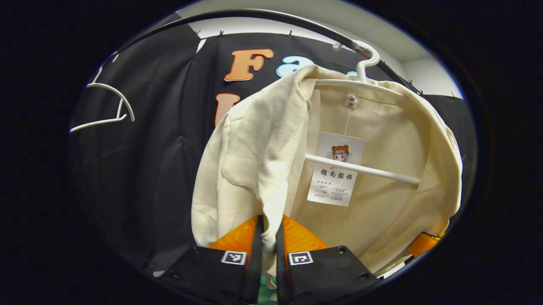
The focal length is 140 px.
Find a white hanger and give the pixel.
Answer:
(365, 63)

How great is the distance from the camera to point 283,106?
0.372 feet

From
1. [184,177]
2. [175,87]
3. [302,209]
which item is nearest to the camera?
[302,209]

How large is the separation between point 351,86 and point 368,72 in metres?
0.91

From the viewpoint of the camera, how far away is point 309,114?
0.12m

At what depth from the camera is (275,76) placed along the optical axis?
632 millimetres

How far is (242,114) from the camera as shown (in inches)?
5.96

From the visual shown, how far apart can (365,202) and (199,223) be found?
27.8 cm

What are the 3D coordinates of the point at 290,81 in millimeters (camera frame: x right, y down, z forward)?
(18, -80, 112)

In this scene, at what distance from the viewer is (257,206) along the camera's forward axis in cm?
14.4

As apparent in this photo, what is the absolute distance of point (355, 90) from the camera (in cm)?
11.1

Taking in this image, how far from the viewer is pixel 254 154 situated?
139 mm

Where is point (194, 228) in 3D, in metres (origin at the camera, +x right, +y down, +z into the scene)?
(-0.156, 0.170, 0.203)

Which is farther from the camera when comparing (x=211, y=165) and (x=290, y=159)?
(x=211, y=165)

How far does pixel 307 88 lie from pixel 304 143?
0.06 metres

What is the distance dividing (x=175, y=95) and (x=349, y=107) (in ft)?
3.01

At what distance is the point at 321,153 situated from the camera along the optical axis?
0.428 ft

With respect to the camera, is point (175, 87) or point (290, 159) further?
point (175, 87)
